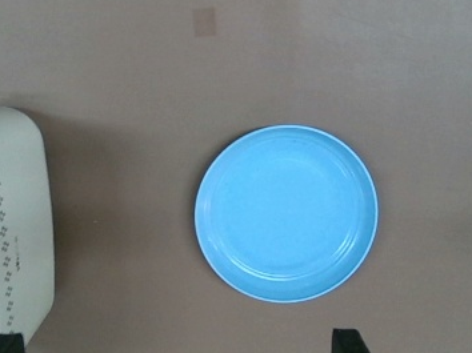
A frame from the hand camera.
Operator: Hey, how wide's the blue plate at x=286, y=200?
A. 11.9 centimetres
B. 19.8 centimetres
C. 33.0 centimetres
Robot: B.
